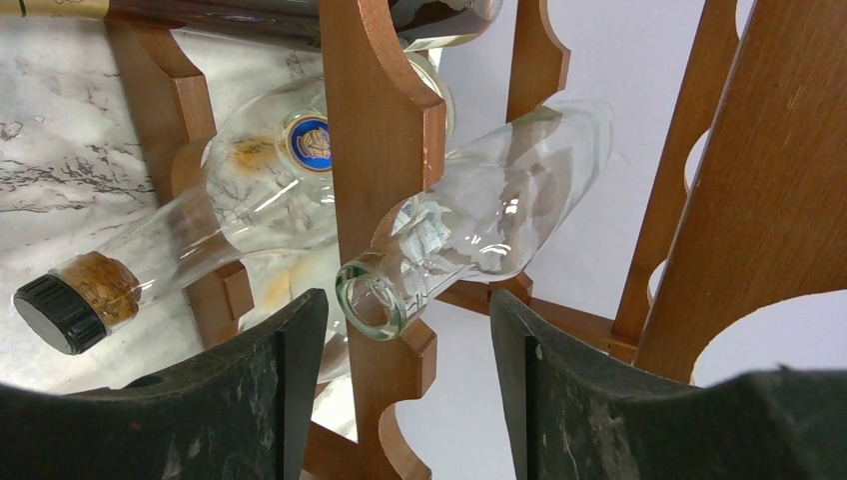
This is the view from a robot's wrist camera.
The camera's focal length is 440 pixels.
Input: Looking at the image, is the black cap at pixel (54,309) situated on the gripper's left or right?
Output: Left.
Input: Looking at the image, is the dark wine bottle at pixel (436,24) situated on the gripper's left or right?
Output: Right.
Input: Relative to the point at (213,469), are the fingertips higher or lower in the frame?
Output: Higher.
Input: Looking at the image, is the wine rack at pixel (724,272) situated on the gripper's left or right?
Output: Right.
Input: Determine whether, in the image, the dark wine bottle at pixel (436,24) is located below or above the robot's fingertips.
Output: Above.
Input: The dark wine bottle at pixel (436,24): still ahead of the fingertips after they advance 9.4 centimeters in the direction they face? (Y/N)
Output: Y.
